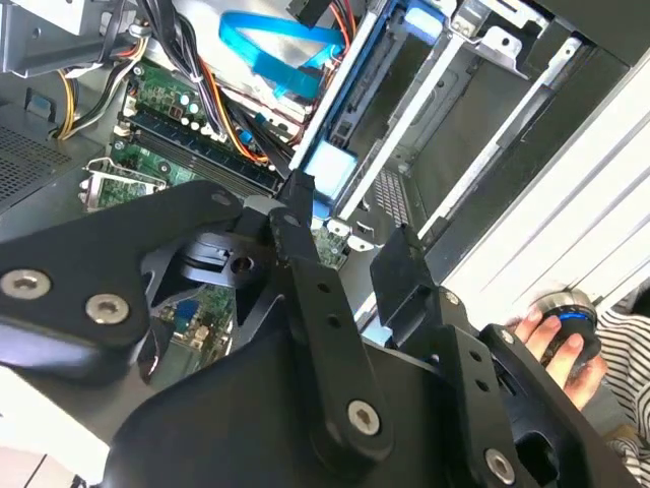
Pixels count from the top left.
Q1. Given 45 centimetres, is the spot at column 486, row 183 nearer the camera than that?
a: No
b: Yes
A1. b: Yes

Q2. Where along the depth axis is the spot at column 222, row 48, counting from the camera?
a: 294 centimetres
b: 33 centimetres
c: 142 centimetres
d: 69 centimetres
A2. b: 33 centimetres

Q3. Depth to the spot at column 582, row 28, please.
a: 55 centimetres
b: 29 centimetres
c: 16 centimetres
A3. c: 16 centimetres

